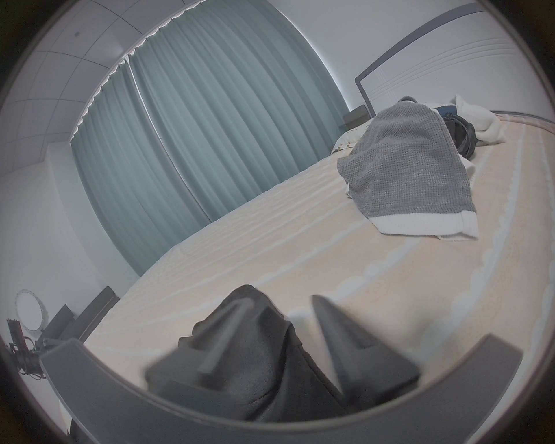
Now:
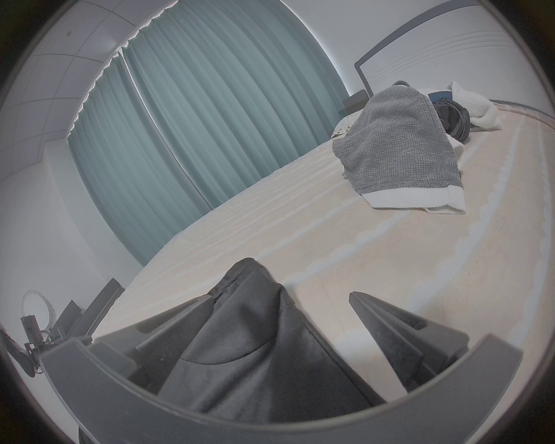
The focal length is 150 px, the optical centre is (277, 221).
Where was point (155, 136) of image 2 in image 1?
[156, 146]
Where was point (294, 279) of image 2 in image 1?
[300, 313]
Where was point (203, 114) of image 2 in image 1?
[204, 126]
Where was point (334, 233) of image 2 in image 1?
[341, 261]
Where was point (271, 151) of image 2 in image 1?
[271, 165]
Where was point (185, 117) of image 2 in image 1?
[187, 128]
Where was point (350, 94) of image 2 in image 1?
[350, 109]
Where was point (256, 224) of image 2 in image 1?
[256, 244]
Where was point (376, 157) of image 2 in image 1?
[385, 179]
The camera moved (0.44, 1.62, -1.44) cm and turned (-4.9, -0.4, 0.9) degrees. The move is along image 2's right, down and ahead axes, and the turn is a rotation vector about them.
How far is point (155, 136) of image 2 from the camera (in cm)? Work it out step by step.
Match in image 1: (156, 146)
Lens distortion: too large to triangulate
Estimated depth ≈ 107.0 cm
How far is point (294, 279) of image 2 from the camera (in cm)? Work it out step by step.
Match in image 1: (300, 313)
Lens distortion: too large to triangulate
Estimated depth ≈ 14.9 cm
